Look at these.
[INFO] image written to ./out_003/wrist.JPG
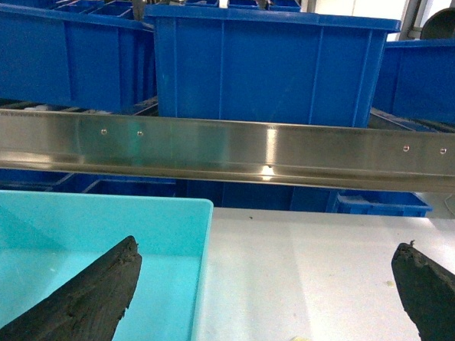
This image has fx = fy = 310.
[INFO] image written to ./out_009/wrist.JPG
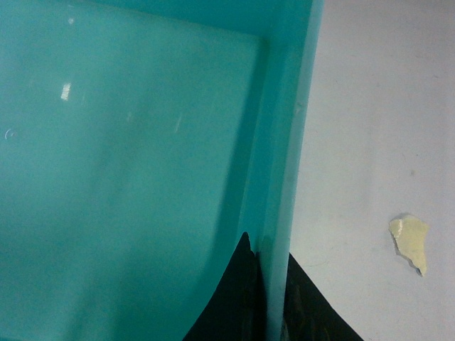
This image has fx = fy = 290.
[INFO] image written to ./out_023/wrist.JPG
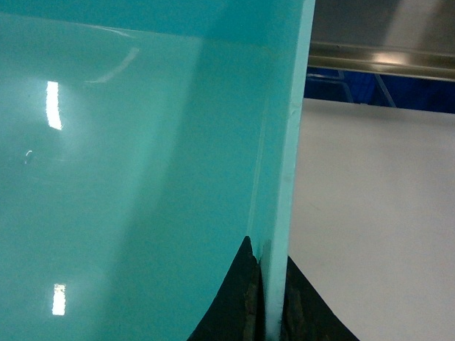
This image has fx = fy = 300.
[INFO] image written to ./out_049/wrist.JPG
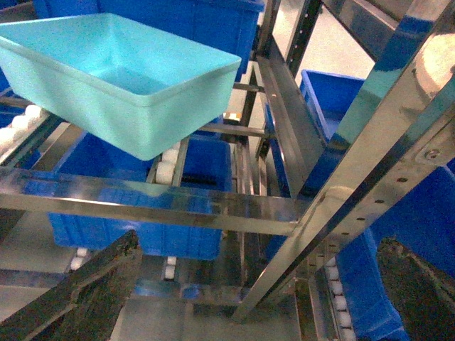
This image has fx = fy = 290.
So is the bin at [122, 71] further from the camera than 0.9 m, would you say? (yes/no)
no
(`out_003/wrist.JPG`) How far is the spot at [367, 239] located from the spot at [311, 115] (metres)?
0.243 m
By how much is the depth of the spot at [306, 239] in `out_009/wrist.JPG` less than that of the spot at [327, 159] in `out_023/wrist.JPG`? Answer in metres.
0.246 m
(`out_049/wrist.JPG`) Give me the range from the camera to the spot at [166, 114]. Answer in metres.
0.411 m
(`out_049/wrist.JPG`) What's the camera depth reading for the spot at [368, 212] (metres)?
0.407 m
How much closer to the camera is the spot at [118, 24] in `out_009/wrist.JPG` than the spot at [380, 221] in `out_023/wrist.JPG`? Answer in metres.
0.152 m
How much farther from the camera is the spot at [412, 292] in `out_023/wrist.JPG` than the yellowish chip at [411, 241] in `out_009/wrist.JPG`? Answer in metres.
0.136 m
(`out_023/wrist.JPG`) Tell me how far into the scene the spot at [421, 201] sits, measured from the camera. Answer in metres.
0.381 m
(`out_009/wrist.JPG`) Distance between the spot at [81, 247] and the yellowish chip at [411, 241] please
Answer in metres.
0.201 m
